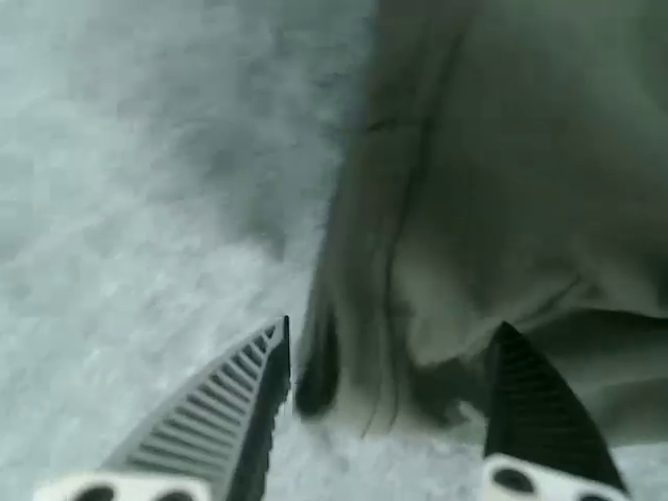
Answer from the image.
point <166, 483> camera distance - 73 mm
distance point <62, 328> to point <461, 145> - 143 mm
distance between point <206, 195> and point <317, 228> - 37 mm
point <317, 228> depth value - 154 mm
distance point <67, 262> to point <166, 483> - 104 mm
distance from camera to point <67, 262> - 153 mm
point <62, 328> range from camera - 163 mm
